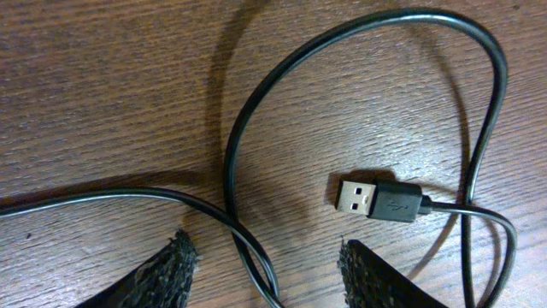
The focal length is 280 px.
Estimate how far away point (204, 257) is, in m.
0.102
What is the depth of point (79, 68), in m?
0.076
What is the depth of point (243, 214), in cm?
10.0
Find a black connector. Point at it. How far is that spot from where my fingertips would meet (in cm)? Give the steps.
Where the fingertips would meet: pixel (271, 252), depth ≈ 9.5 cm
Black connector: pixel (388, 200), depth ≈ 10.2 cm
Forward = object depth − fingertip depth = 10.2 − 9.5 = 0.7 cm
Right of the fingertips ≈ 4.3 cm
Down from the fingertips ≈ -1.7 cm
Distance = √(forward² + right² + down²) = √(0.7² + 4.3² + (-1.7)²) = 4.7 cm
